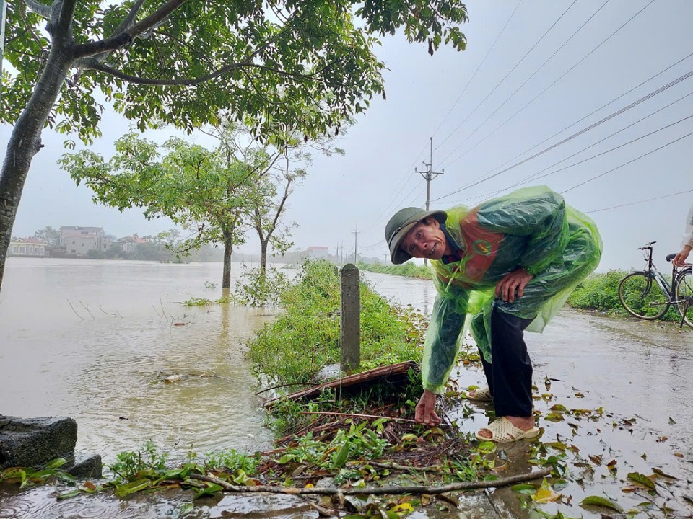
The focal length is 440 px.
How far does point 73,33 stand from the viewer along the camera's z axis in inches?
119

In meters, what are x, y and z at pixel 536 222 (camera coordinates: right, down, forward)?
(0.76, -0.15, 1.75)

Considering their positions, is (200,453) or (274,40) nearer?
(200,453)

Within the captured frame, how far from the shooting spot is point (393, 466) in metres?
1.55

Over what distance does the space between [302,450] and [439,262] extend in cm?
97

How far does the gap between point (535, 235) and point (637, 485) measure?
37.1 inches

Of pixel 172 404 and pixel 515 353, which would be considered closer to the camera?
pixel 515 353

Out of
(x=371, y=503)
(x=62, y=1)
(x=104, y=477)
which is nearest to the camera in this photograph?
(x=371, y=503)

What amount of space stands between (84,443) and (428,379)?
1714 mm

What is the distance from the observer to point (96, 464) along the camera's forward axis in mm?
1656

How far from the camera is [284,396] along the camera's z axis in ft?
7.75

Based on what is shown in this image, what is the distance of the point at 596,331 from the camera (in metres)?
4.81

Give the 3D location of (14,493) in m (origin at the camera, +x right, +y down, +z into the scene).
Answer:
(-1.05, 0.74, 1.39)

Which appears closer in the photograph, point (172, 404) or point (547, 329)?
point (172, 404)

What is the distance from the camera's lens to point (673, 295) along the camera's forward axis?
4.88 metres

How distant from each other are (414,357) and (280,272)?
529 cm

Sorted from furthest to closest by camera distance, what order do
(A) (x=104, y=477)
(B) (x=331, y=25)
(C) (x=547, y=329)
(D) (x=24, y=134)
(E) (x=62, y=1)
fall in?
(C) (x=547, y=329)
(B) (x=331, y=25)
(E) (x=62, y=1)
(D) (x=24, y=134)
(A) (x=104, y=477)

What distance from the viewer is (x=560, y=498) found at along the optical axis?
1.37m

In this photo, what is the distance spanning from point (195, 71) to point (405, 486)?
3.27m

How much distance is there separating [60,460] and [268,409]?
1093 mm

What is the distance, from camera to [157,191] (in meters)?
6.33

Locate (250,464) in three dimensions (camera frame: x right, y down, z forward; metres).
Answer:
(-0.36, 0.77, 1.64)

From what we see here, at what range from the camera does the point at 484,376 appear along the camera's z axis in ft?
9.75
